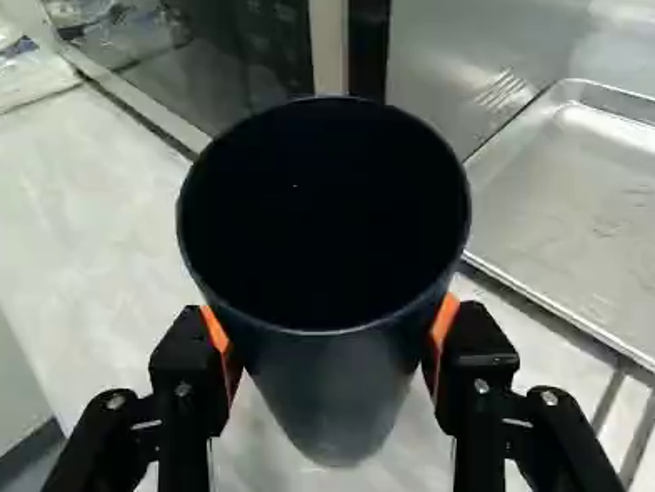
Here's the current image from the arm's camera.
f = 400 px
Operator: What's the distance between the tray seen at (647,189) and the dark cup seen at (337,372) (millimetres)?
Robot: approx 391 millimeters
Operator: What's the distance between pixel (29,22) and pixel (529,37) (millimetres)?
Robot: approx 690 millimeters
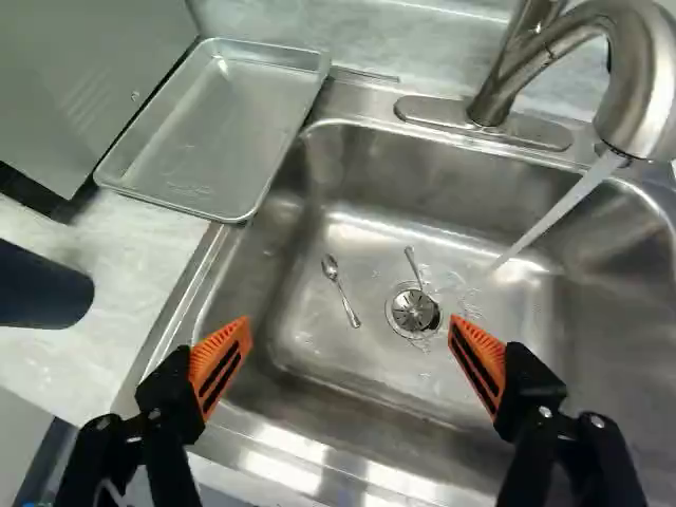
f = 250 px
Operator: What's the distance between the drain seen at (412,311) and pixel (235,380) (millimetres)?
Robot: approx 338 millimeters
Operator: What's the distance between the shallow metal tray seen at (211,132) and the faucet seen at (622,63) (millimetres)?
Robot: approx 451 millimeters
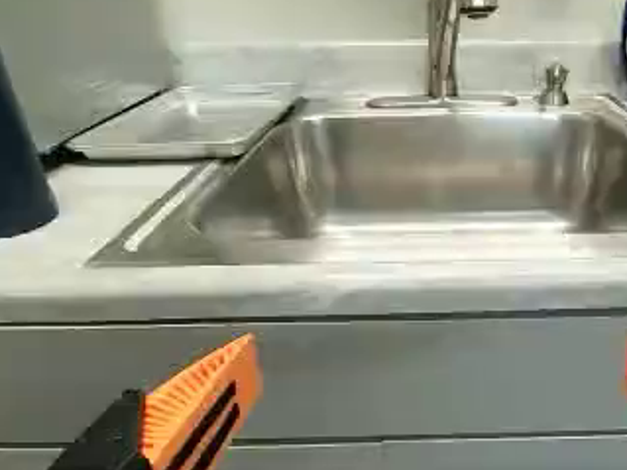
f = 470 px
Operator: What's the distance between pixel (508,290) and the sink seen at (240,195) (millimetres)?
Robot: approx 374 millimeters
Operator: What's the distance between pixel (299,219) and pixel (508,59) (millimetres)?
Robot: approx 477 millimeters
